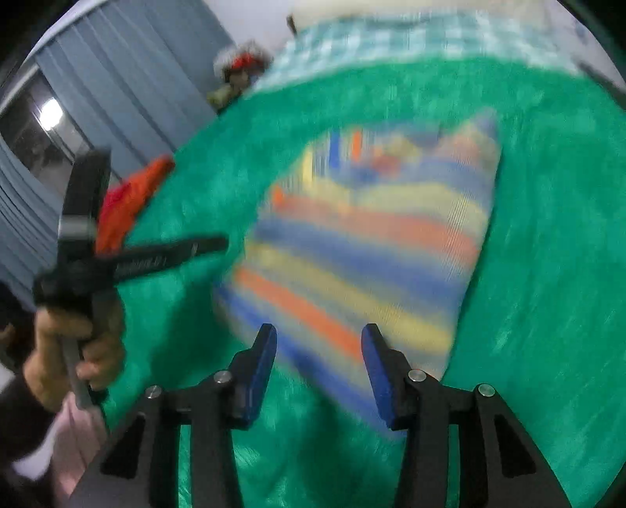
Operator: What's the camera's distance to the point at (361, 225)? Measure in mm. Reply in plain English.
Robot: Approximately 167 mm.
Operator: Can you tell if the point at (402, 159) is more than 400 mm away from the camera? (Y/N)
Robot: N
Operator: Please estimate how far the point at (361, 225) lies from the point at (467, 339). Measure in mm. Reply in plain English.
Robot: I'd say 104 mm.
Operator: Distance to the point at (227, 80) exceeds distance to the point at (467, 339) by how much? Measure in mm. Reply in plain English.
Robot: Close to 1537 mm.
